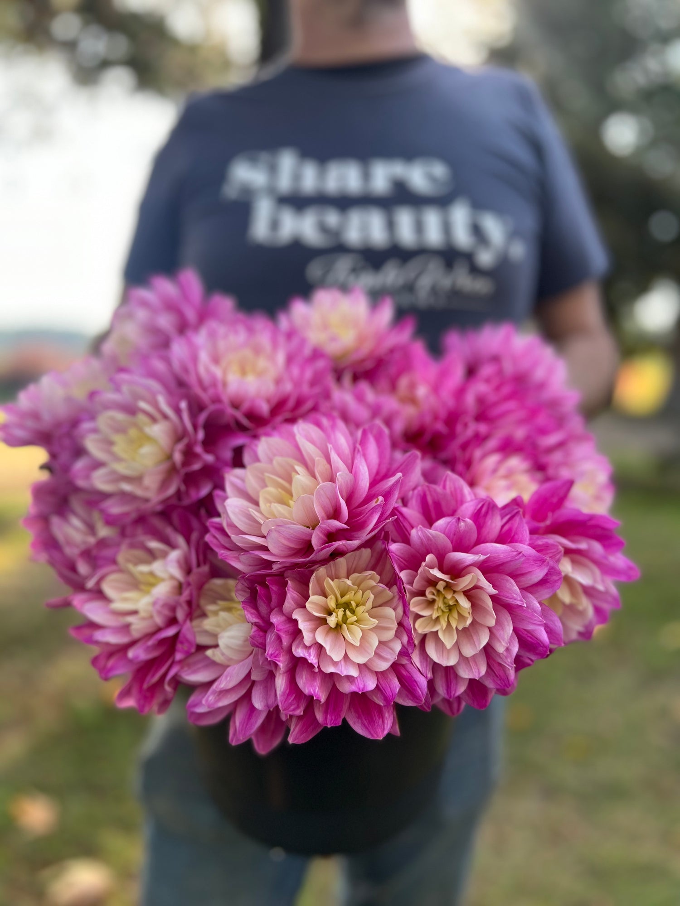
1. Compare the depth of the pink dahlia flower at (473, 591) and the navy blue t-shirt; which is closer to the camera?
pink dahlia flower
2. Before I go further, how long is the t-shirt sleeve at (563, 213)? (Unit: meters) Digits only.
0.23
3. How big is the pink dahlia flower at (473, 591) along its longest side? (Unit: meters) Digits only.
0.16
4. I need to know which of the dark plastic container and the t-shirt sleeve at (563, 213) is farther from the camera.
t-shirt sleeve
